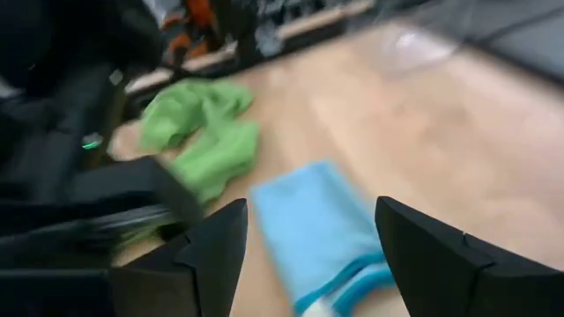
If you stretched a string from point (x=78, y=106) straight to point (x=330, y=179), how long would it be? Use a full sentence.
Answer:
Going straight from point (x=78, y=106) to point (x=330, y=179) covers 0.283 meters.
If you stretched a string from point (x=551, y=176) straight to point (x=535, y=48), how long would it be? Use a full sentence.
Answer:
Going straight from point (x=551, y=176) to point (x=535, y=48) covers 0.261 meters.
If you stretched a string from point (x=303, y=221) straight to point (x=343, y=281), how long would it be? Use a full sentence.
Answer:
Going straight from point (x=303, y=221) to point (x=343, y=281) covers 0.086 meters.
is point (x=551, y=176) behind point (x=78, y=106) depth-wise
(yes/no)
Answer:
Yes.
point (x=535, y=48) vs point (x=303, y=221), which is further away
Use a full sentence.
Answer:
Of point (x=535, y=48) and point (x=303, y=221), the one sitting further away is point (x=535, y=48).
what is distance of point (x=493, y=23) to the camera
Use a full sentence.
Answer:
The camera is separated from point (x=493, y=23) by 0.536 meters.
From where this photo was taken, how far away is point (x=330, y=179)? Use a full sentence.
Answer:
Point (x=330, y=179) lies at roughly 0.376 meters from the camera.
